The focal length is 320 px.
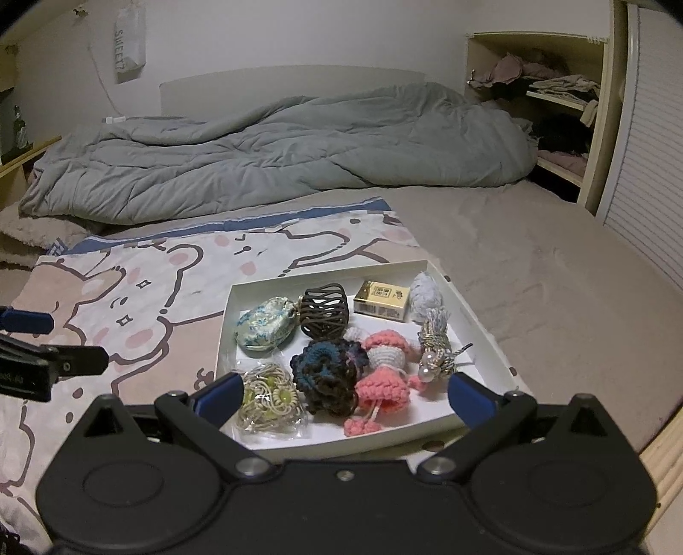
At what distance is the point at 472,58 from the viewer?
44.97 inches

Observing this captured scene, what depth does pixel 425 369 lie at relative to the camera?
33.4 centimetres

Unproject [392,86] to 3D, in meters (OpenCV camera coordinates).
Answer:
(0.173, -0.827, 1.046)

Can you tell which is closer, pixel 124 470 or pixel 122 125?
pixel 124 470

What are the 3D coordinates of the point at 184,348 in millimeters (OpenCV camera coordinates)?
(-240, 76, 418)

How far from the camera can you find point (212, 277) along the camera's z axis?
0.555m

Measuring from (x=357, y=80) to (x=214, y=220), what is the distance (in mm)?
924

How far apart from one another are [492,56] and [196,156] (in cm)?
144.0

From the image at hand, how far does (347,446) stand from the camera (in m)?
0.272

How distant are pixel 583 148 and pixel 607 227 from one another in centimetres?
38.2

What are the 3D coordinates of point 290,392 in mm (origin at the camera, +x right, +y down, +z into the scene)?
(-63, 104, 330)

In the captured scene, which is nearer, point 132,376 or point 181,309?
point 132,376

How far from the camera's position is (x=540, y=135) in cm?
104.6

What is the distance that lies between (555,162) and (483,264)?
759 millimetres

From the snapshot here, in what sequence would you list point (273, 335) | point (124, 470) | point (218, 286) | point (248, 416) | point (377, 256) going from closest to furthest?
1. point (124, 470)
2. point (248, 416)
3. point (273, 335)
4. point (218, 286)
5. point (377, 256)

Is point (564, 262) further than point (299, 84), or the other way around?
point (299, 84)

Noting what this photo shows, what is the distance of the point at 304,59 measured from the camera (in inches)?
41.55

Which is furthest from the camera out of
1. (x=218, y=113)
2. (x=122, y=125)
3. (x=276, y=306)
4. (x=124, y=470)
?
(x=218, y=113)

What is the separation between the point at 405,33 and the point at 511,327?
53.71 inches

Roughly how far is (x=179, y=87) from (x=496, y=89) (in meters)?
1.341

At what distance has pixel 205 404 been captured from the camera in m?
0.094

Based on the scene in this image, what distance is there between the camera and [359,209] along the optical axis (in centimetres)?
71.2

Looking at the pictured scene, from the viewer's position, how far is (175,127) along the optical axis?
96.6cm
